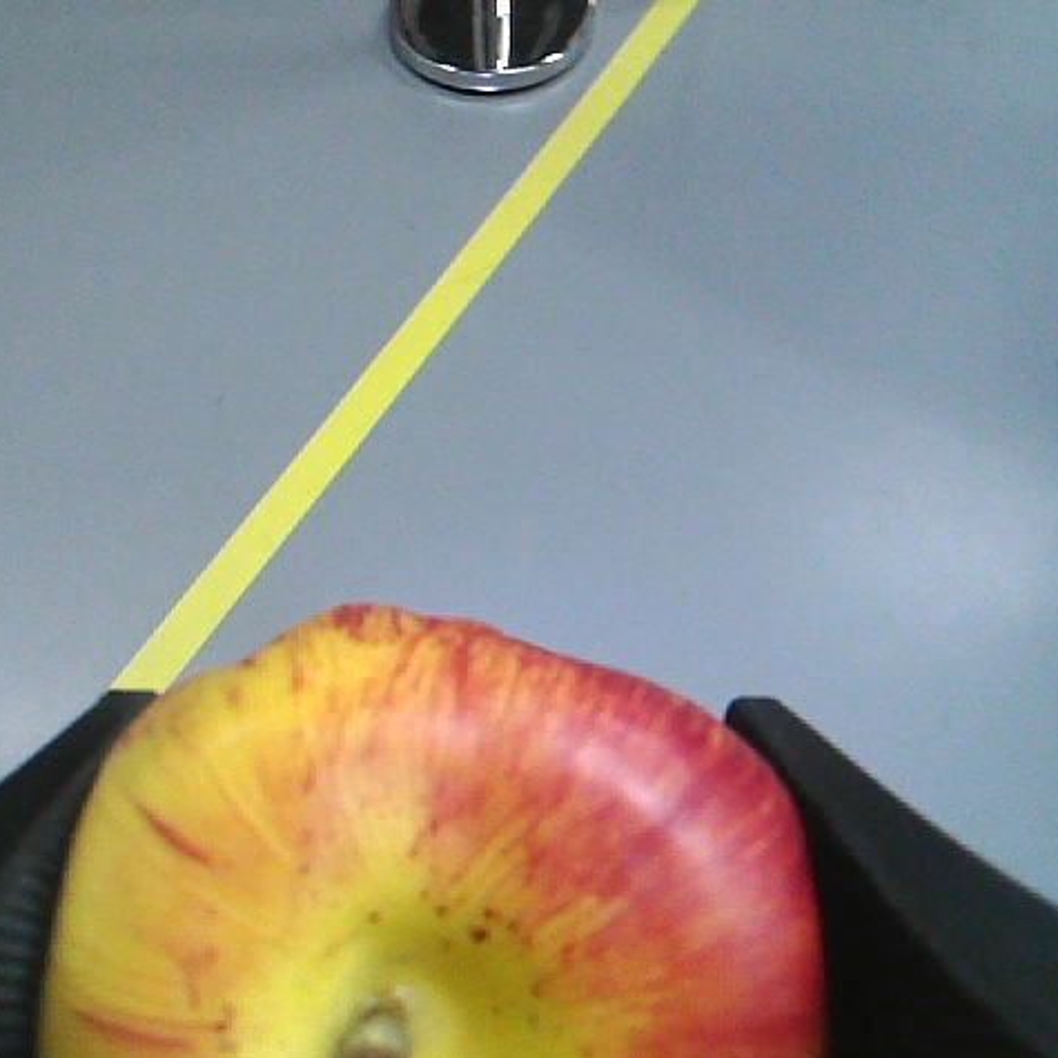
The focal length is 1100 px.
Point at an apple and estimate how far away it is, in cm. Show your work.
Position in the image: (402, 840)
Endpoints: (74, 837), (802, 837)
Size in pixels = 802 - 74 = 728 px
Actual size: about 6.1 cm
Distance = focal length * actual size / size in pixels = 1100 * 6.1 / 728 = 9.2 cm
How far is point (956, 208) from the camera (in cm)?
150.0
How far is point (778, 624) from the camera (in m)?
1.226
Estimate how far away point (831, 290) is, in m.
1.443
